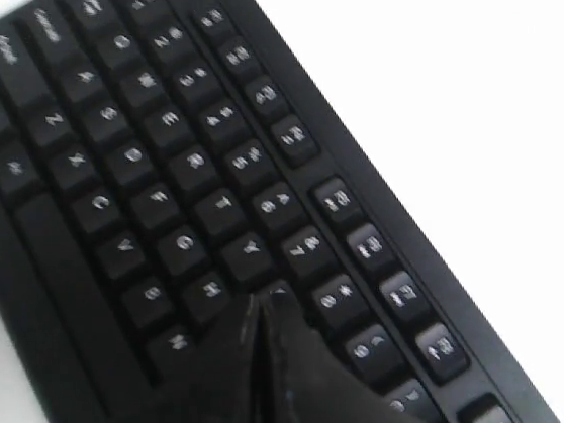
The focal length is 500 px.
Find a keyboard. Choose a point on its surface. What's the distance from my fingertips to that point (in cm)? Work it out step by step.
Where the fingertips would meet: pixel (259, 356), depth ≈ 12.0 cm
Keyboard: pixel (149, 165), depth ≈ 18.2 cm
Ahead = object depth - fingertip depth = 18.2 - 12.0 = 6.2 cm
Right of the fingertips ≈ -4.0 cm
Down from the fingertips ≈ -5.3 cm
Straight-line distance = sqrt(ahead^2 + right^2 + down^2) = sqrt(6.2^2 + (-4.0)^2 + (-5.3)^2) = 9.1 cm
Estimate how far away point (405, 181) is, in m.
0.19
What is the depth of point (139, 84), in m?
0.19
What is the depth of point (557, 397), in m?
0.17
